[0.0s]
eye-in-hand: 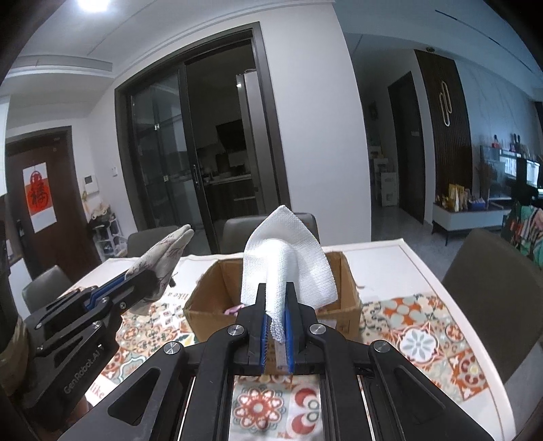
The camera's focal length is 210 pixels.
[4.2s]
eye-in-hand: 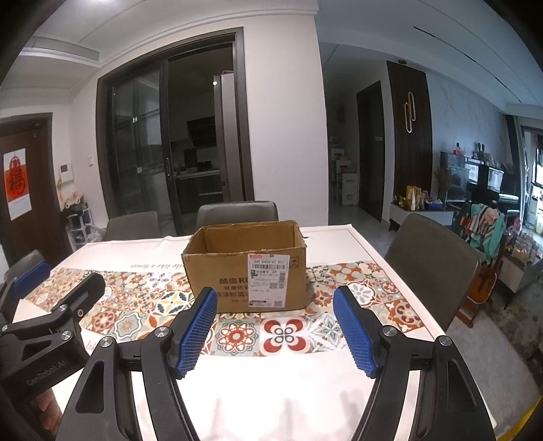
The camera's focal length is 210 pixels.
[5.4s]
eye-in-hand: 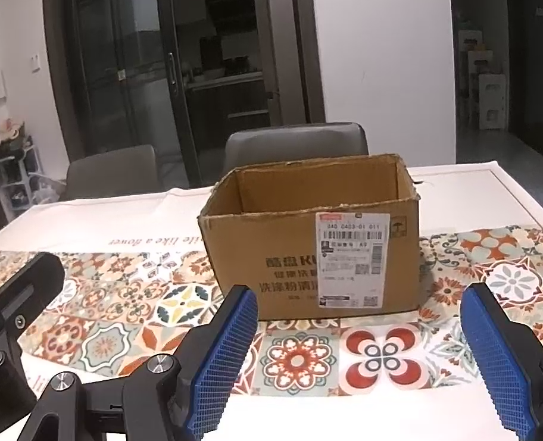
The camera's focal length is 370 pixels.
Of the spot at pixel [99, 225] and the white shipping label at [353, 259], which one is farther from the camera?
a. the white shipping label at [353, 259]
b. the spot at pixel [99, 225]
b
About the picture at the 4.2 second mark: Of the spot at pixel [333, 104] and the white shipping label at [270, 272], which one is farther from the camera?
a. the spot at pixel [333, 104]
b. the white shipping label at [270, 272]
a
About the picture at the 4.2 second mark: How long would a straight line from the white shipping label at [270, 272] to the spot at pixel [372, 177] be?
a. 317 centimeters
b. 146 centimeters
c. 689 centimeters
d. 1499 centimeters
a
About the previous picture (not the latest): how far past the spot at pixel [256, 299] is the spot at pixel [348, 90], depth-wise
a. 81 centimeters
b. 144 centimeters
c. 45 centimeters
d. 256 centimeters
d
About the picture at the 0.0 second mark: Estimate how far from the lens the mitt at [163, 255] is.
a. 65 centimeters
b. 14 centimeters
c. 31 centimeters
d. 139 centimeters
b
